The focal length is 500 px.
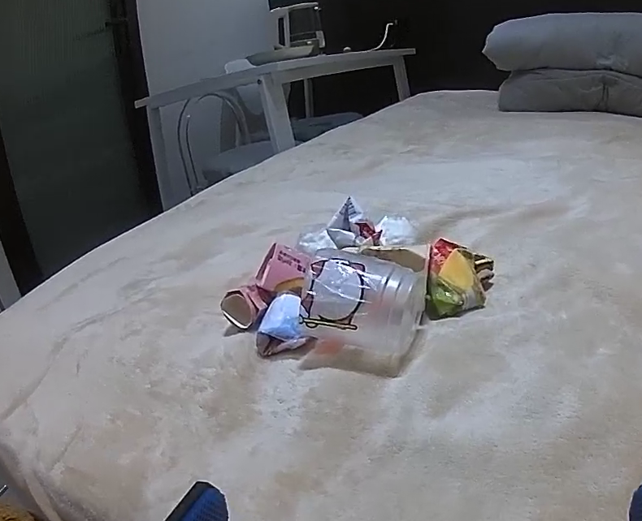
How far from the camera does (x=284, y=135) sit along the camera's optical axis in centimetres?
136.9

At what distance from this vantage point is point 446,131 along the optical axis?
1160 mm

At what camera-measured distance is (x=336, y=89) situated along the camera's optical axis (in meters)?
2.253

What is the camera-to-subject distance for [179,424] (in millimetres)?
339

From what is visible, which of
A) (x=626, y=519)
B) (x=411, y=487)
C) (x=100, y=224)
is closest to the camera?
(x=626, y=519)

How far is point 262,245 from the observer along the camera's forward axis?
0.582m

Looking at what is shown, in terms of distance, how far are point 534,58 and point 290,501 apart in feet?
4.987

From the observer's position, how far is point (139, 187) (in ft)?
5.750

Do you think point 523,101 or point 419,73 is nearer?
point 523,101

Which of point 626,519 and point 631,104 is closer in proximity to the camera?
point 626,519

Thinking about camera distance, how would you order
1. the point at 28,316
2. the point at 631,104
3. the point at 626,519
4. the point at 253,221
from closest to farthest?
the point at 626,519
the point at 28,316
the point at 253,221
the point at 631,104

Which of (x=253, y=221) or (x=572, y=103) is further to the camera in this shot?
(x=572, y=103)

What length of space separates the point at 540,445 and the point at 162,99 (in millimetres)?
1552

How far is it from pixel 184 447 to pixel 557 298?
1.011 ft

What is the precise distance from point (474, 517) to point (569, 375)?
118 millimetres

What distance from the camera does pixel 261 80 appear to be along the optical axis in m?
1.306

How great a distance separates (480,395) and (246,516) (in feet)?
0.533

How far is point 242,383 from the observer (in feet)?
1.167

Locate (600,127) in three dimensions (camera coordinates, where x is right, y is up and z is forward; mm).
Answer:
(662, 357, 1062)

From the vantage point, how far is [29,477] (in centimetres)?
35.0

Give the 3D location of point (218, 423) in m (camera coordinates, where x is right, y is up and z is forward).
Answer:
(-0.075, -0.110, 0.331)

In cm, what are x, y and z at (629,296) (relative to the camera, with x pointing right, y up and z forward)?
(24.8, -2.2, 34.9)

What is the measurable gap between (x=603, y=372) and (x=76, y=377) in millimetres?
428
